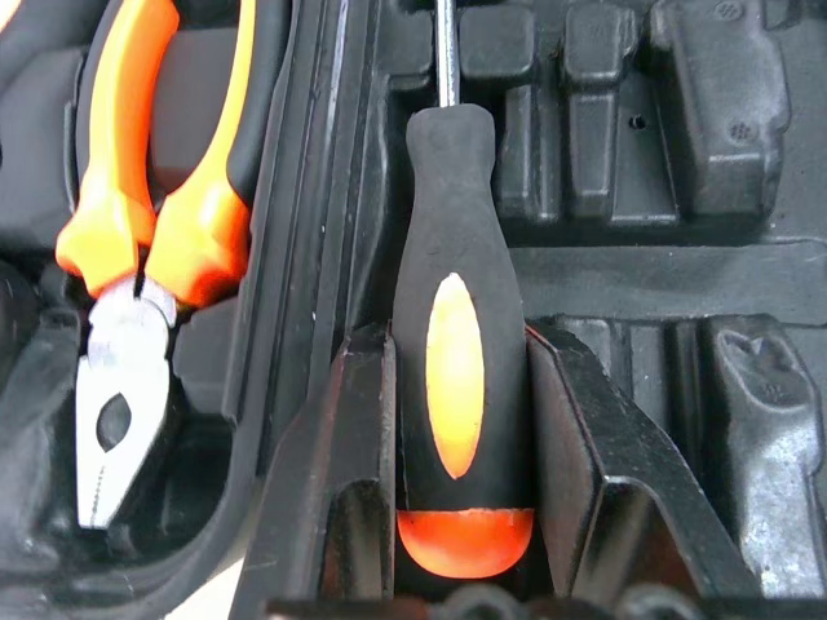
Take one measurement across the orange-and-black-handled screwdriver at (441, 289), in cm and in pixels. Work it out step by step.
True size ~ 2.0 cm
Edges: (396, 291), (517, 287)
Size in the image = sqrt((517 - 396)**2 + (291 - 287)**2) = 121 px
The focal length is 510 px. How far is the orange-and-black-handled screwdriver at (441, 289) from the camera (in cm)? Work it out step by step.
Depth = focal length * true size / size in the image = 510 * 2.0 / 121 = 8.4 cm
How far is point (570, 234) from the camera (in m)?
0.112
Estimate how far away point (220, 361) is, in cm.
10.1
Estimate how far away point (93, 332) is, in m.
0.108
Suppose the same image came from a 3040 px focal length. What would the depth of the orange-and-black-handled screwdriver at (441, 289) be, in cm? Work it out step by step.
Depth = focal length * true size / size in the image = 3040 * 2.0 / 121 = 50.2 cm
